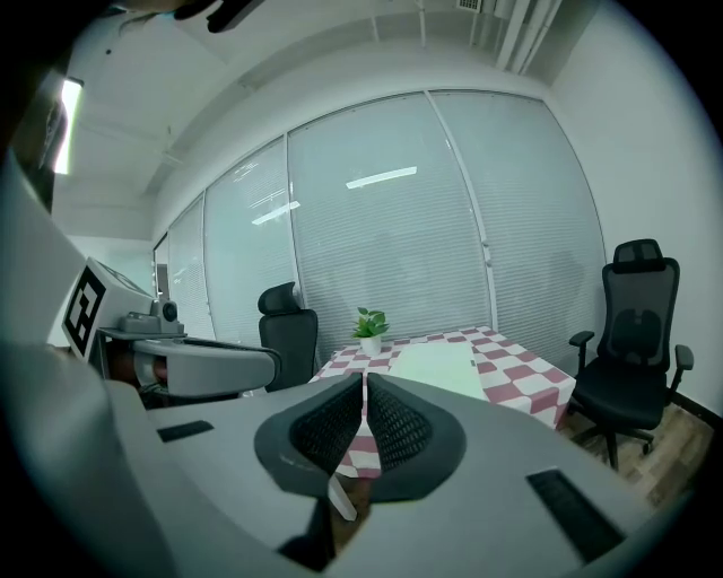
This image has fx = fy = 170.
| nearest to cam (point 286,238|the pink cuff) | Can't see any pink cuff |
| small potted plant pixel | 369,331 |
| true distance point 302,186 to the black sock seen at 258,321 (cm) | Black sock not visible |
